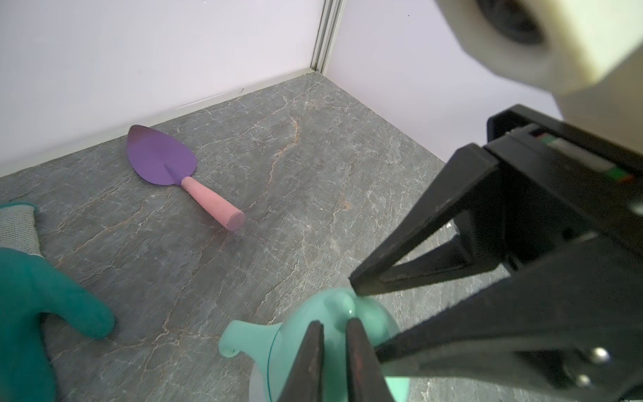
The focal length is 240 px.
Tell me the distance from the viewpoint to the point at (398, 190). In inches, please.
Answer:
That's 18.0in.
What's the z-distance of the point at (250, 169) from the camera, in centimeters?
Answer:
The camera is 38.1cm from the point at (250, 169).
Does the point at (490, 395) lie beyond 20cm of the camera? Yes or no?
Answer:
Yes
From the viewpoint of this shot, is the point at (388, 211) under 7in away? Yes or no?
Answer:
No
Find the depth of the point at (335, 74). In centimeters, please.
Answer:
64.4cm from the camera.
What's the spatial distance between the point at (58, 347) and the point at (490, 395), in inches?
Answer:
Looks like 17.7in.
